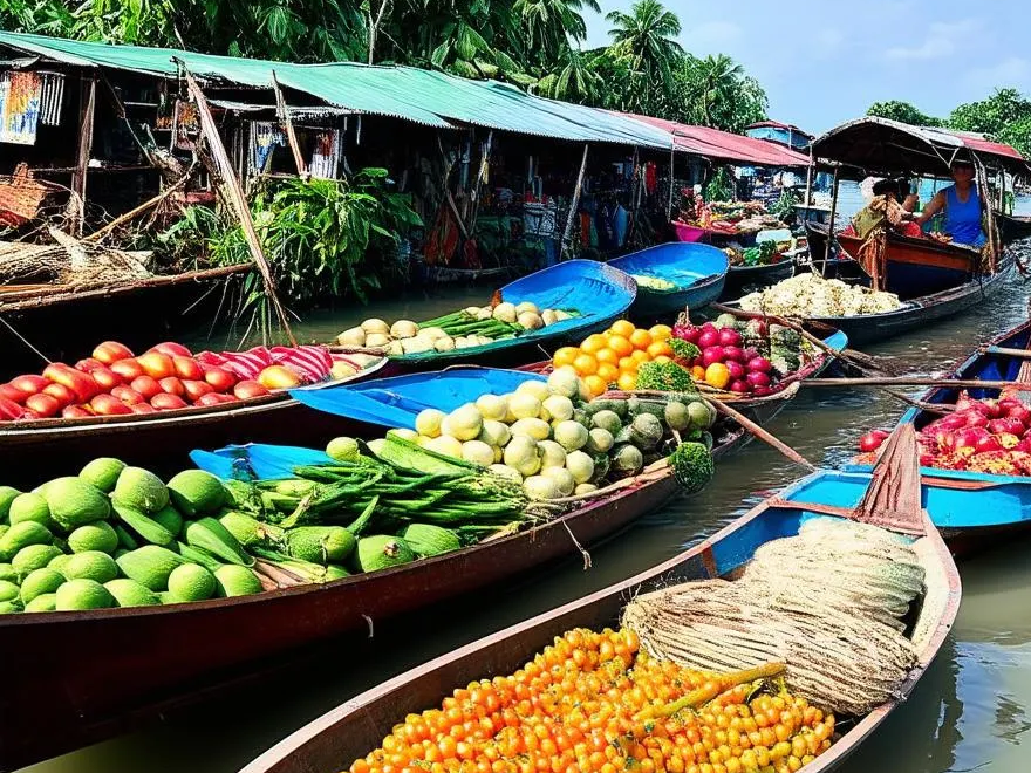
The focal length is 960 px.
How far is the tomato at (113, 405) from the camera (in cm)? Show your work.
Opposite edges: (87, 406), (132, 406)
True size ≈ 28.5 cm
Size in pixels = 132 − 87 = 45 px
Depth = focal length × true size ÷ size in pixels = 960 × 28.5 ÷ 45 = 608.0 cm
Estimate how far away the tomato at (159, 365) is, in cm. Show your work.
Opposite edges: (139, 365), (175, 365)
True size ≈ 23.8 cm
Size in pixels = 175 − 139 = 36 px
Depth = focal length × true size ÷ size in pixels = 960 × 23.8 ÷ 36 = 634.7 cm
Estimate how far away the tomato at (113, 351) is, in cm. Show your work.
Opposite edges: (92, 357), (127, 347)
True size ≈ 25.6 cm
Size in pixels = √((127 − 92)² + (357 − 347)²) = 36 px
Depth = focal length × true size ÷ size in pixels = 960 × 25.6 ÷ 36 = 682.7 cm
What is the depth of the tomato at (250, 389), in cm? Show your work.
Opposite edges: (236, 396), (266, 389)
True size ≈ 21.7 cm
Size in pixels = √((266 − 236)² + (396 − 389)²) = 31 px
Depth = focal length × true size ÷ size in pixels = 960 × 21.7 ÷ 31 = 672.0 cm
